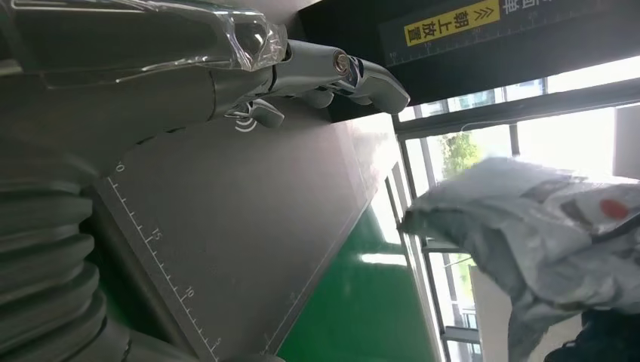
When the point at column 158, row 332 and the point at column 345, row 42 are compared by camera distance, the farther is the point at column 345, row 42.
